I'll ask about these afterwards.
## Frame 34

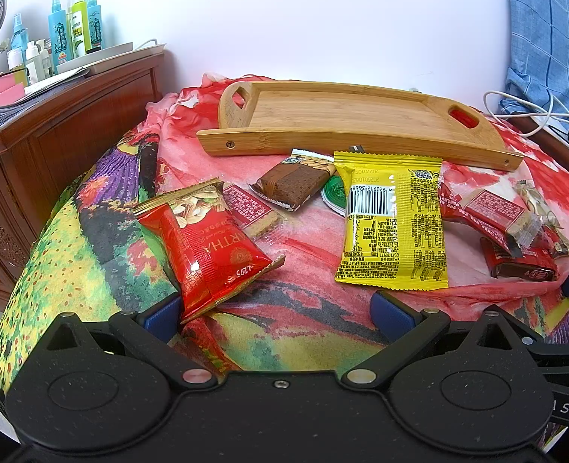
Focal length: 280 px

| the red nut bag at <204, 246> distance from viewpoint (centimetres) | 14 |
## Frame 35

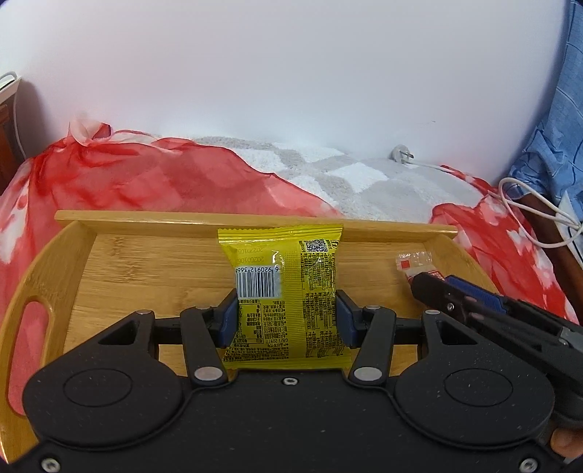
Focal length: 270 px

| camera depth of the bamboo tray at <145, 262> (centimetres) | 18 |
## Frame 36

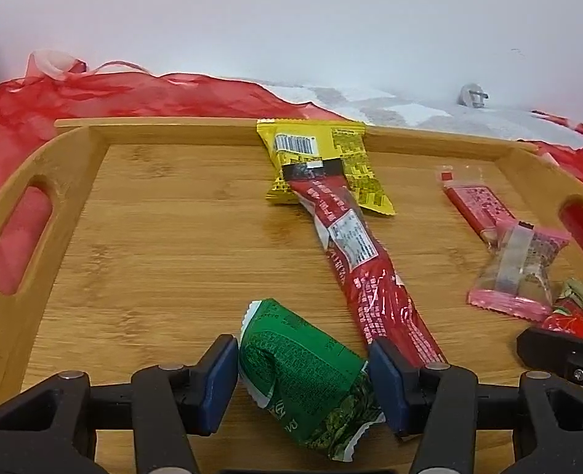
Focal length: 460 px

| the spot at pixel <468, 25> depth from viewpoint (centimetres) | 49 |
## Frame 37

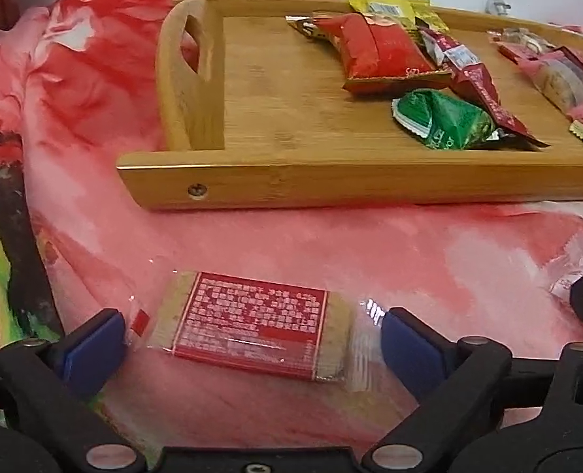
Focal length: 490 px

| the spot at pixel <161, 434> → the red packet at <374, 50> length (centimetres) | 23 |
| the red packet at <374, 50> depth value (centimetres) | 26 |
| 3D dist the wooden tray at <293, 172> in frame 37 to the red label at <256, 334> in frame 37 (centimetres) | 7 |
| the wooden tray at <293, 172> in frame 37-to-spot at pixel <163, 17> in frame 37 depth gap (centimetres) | 21 |
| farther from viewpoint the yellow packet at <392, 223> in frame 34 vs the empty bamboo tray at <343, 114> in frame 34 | empty bamboo tray |
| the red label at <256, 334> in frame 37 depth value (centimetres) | 16 |
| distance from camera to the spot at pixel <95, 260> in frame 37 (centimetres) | 18 |
